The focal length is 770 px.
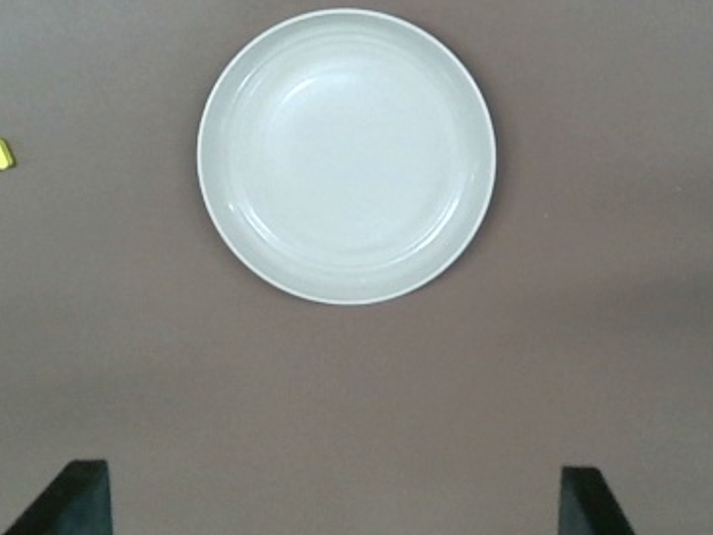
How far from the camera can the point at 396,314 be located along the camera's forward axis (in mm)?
550

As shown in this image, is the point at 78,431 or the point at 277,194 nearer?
the point at 277,194

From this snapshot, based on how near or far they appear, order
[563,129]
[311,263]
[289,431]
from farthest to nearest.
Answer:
[289,431]
[311,263]
[563,129]

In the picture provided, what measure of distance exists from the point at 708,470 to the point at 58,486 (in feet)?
1.746

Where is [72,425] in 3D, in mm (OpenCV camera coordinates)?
(-214, 118, 597)

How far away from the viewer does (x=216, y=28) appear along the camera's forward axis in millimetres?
511

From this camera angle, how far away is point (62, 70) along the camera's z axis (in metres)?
0.527

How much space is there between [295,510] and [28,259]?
0.889ft

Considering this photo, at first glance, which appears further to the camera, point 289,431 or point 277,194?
point 289,431

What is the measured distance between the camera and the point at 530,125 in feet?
1.671

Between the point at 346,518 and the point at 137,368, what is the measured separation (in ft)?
0.632

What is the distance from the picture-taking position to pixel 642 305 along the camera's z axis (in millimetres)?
532

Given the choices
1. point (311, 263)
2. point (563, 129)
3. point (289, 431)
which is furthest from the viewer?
point (289, 431)

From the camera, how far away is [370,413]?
1.870 ft

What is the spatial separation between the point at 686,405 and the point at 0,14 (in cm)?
55.3

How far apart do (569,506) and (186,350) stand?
46.2 centimetres

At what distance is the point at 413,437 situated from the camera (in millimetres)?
571

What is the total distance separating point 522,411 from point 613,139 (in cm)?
20.5

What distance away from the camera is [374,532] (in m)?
0.593

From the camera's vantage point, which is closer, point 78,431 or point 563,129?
point 563,129

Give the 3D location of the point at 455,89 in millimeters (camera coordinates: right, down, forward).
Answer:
(65, -118, 496)

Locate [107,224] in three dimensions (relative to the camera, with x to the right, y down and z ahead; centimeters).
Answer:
(-17.8, -3.2, 55.4)

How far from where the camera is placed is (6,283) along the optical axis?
1.877 feet
